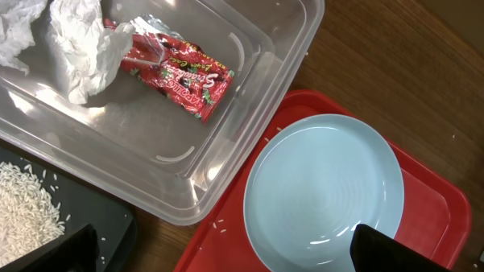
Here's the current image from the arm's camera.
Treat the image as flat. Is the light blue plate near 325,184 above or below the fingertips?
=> Above
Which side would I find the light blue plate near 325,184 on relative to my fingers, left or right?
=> right
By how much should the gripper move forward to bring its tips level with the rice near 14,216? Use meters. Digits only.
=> 0.114
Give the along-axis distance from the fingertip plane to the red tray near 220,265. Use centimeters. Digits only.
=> 12.2
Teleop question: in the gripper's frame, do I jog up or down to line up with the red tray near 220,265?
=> down
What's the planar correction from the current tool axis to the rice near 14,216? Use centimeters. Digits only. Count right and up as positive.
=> (-19.6, -9.1)
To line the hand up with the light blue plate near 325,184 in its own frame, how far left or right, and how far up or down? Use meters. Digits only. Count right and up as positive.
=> (0.111, -0.096)
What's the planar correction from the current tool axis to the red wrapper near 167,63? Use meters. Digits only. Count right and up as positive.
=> (-0.053, 0.036)
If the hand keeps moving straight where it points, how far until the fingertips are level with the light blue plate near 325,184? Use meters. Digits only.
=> 0.174
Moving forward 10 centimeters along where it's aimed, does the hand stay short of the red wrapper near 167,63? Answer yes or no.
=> Yes
